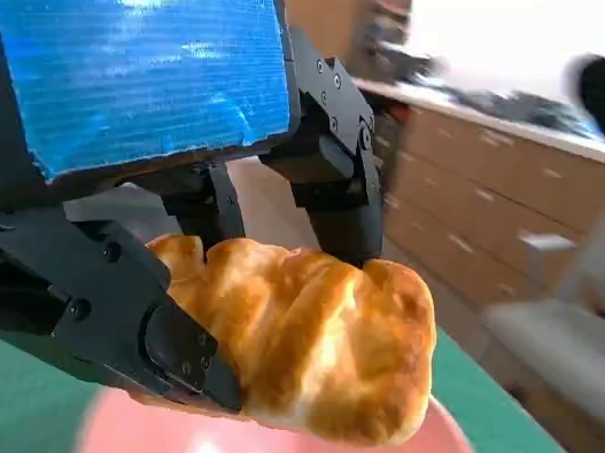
**please estimate depth for point (592, 2)
Options: 1.10m | 0.69m | 2.80m | 1.75m**
1.75m

**Could you estimate how far point (545, 51) is from the camera?
Options: 3.79m | 7.36m | 1.95m | 14.30m**
1.95m

**Estimate depth: point (424, 107).
Options: 8.09m | 4.30m | 2.29m**
2.29m

**Going by depth from the camera, is point (552, 72) the nearer one relative to point (401, 32)?
Options: No | Yes**
Yes

**From where this photo was taken, how far away is point (475, 69)?
Options: 2.32m | 0.55m | 0.89m | 1.43m**
2.32m

